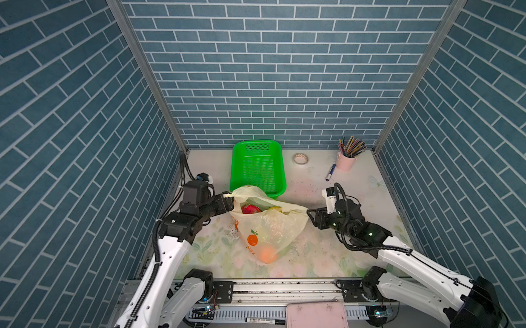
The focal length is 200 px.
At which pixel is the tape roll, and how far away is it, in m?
(300, 159), 1.181 m
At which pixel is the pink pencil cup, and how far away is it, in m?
(343, 163), 1.099 m
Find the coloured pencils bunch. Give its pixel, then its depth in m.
(354, 146), 1.064 m
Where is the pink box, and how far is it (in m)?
(295, 312), 0.692 m
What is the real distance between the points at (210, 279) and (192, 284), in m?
0.072
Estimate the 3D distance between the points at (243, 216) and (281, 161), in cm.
39.7
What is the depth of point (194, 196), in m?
0.534
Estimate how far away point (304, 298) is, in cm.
74.5
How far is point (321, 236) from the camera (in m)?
0.897
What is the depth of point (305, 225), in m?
0.775
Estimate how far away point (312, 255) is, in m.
0.846
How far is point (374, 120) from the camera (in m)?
1.121
